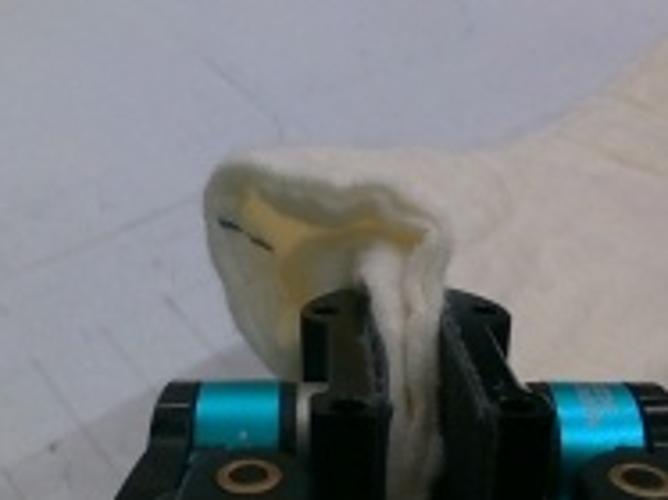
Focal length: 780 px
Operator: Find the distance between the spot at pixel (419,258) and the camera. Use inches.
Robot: I'd say 4.5in.
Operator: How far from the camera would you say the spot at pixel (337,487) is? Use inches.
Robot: 3.1in or so.
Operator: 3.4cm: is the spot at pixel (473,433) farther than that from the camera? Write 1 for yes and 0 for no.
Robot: 1
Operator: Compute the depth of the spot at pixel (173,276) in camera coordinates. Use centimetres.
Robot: 22.5cm from the camera.
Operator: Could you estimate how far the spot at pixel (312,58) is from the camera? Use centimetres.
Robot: I'd say 32.5cm.
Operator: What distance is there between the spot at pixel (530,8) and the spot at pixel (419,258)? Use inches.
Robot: 12.1in or so.
